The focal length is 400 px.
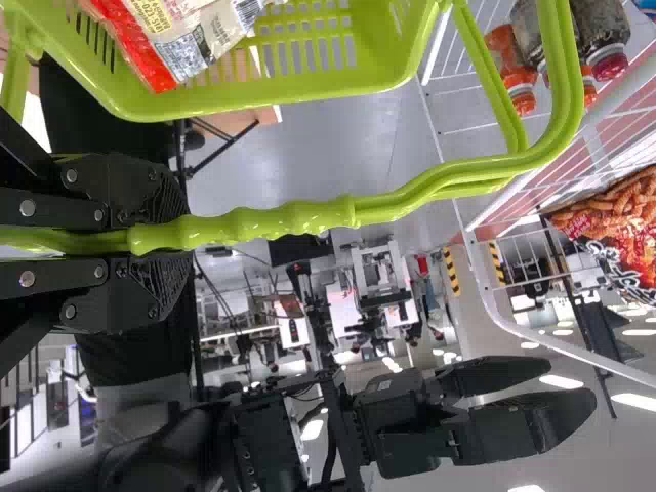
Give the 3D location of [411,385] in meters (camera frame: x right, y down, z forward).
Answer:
(0.064, 0.110, 0.305)

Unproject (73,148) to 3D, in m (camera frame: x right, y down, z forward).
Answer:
(-0.707, -0.262, 1.110)

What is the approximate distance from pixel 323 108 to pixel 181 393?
132.8 cm

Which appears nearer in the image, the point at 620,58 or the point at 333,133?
the point at 620,58

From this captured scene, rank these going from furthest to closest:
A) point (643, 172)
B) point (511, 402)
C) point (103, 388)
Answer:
1. point (103, 388)
2. point (643, 172)
3. point (511, 402)

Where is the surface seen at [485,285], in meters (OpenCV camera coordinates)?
(0.241, 0.066, 0.612)

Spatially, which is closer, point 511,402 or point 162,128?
point 511,402

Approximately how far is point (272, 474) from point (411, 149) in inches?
93.06

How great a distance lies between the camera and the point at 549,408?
23.8cm

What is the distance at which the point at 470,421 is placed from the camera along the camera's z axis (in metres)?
0.253

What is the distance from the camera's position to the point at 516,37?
557 mm

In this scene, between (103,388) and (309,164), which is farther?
(309,164)

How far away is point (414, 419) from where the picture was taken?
0.941 ft

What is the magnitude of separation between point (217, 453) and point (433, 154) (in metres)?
2.518

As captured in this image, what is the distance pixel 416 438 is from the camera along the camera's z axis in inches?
10.63

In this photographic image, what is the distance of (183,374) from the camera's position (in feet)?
3.955

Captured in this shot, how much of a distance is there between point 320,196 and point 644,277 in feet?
8.324

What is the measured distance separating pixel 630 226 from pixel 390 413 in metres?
0.448

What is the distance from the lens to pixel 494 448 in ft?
0.796

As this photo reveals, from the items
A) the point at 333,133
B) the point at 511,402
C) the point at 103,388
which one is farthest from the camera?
the point at 333,133

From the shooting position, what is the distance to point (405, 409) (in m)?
0.291

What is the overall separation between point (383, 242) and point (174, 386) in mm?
3640

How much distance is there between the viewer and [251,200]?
279.6cm
